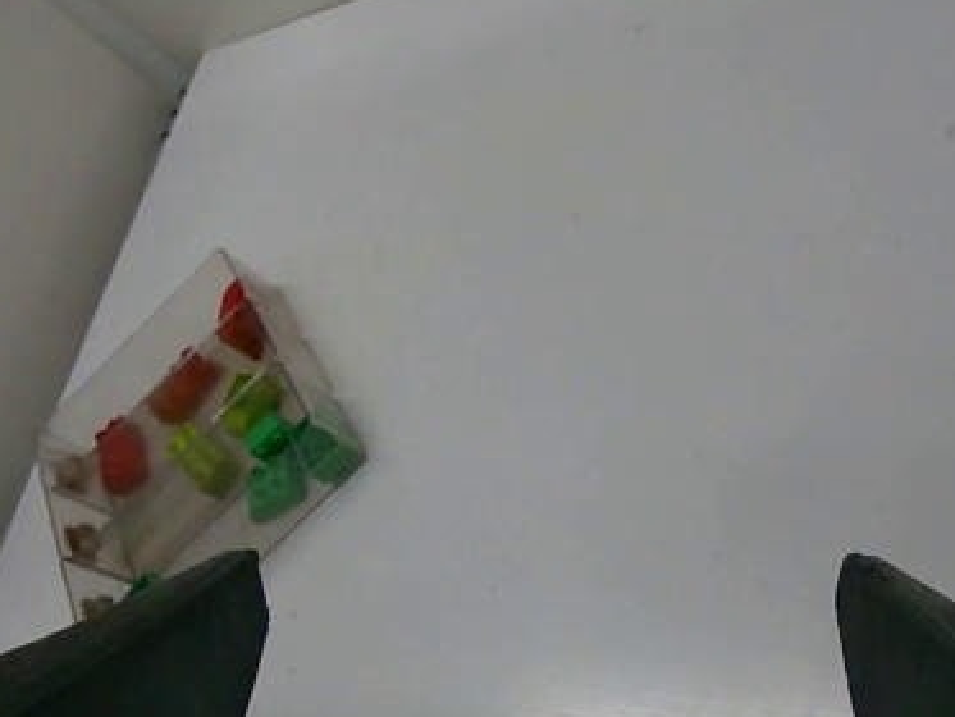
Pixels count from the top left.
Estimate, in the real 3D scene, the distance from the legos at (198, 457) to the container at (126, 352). 0.126 meters
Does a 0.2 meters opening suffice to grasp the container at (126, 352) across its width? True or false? false
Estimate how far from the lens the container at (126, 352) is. 0.844 meters
